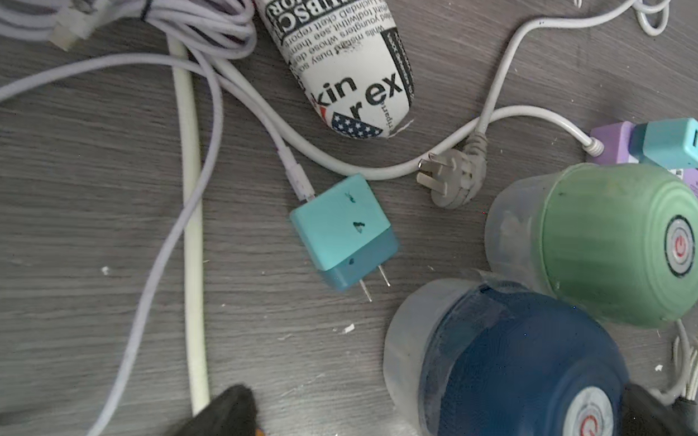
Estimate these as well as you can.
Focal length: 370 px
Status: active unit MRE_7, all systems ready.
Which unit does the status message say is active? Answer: Unit MRE_7
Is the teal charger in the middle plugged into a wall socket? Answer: No, its prongs are exposed and it is lying loose on the surface.
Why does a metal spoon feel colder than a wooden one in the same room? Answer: Metal conducts heat away from your hand faster than wood does.
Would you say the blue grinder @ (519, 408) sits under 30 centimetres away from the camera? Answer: Yep.
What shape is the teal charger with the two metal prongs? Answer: It is a small block with a roughly square face and rounded edges.
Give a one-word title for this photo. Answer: Clutter
